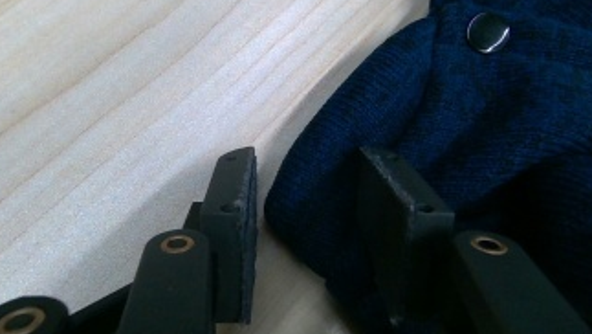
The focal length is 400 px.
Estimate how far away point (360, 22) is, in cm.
13.8
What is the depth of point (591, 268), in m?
0.080
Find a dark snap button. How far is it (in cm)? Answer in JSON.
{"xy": [488, 28], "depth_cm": 10.2}
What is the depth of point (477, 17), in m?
0.104
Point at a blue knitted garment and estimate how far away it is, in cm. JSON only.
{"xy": [523, 123], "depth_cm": 9.2}
